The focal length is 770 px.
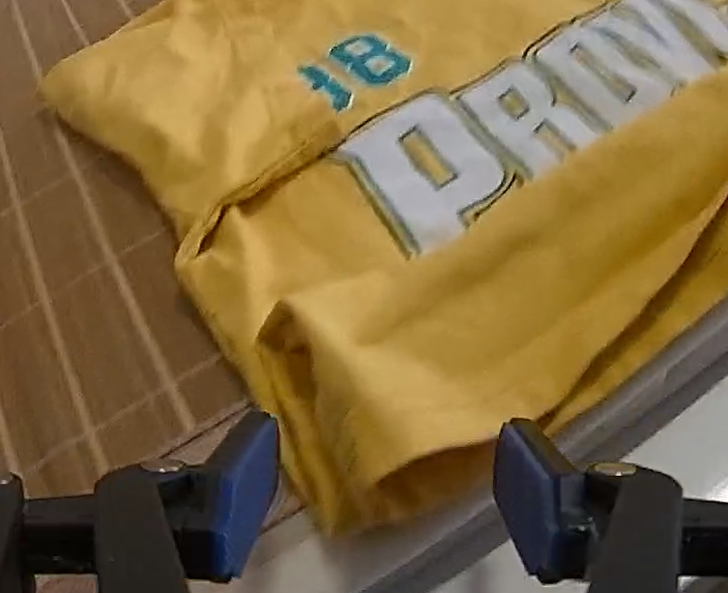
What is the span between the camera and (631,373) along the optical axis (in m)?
0.187

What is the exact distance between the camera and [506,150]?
242 millimetres

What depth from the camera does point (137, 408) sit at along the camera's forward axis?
0.213 meters

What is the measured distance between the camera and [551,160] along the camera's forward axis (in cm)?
23.4

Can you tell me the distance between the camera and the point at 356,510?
17.6 centimetres

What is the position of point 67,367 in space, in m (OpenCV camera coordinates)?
(-0.093, 0.023, 0.229)

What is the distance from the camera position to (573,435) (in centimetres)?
18.2

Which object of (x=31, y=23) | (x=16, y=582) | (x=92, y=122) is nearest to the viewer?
(x=16, y=582)

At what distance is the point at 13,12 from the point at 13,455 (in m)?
0.338

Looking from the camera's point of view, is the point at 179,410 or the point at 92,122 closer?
the point at 179,410

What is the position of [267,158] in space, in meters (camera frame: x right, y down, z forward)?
(-0.034, -0.048, 0.263)

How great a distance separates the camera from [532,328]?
19.7cm

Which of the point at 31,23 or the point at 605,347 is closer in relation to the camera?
the point at 605,347

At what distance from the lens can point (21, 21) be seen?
0.420m

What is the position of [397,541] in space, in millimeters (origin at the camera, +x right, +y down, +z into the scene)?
(8, 58, 176)

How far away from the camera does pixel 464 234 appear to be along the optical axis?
21.9cm

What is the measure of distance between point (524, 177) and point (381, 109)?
67 millimetres

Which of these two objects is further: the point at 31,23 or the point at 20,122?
the point at 31,23

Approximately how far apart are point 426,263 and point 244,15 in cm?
17.8

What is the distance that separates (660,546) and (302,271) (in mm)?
161

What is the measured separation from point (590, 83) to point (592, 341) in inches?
4.37

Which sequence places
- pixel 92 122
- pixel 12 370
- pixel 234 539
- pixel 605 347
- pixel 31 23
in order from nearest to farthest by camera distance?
pixel 234 539
pixel 605 347
pixel 12 370
pixel 92 122
pixel 31 23

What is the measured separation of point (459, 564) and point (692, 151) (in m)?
0.141
